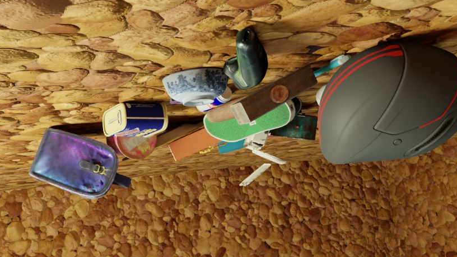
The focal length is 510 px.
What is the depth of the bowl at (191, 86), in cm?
86.2
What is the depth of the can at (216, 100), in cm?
98.2
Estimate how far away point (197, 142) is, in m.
1.216
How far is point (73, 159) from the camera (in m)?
1.145
